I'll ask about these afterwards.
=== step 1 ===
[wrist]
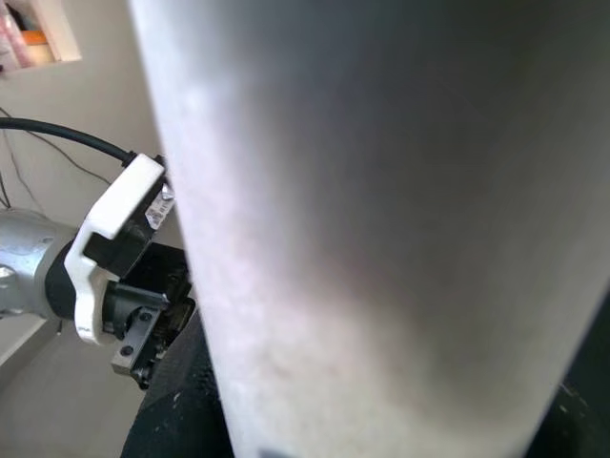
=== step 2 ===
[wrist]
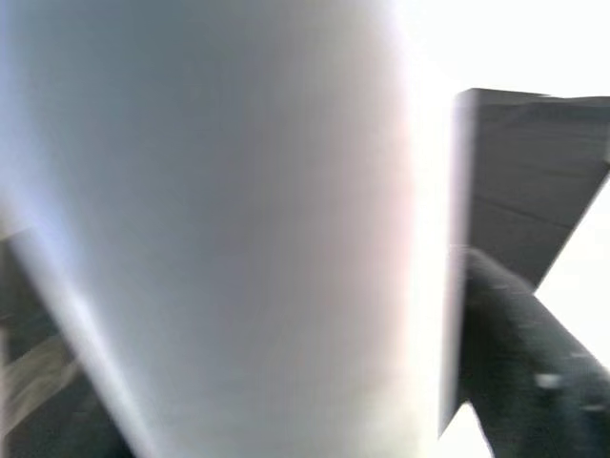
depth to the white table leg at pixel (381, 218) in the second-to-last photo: 0.047 meters
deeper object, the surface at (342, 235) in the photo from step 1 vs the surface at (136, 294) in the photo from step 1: the surface at (136, 294) in the photo from step 1
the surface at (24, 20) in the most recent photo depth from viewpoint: 0.051 meters
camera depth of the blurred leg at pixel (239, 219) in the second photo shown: 0.055 meters
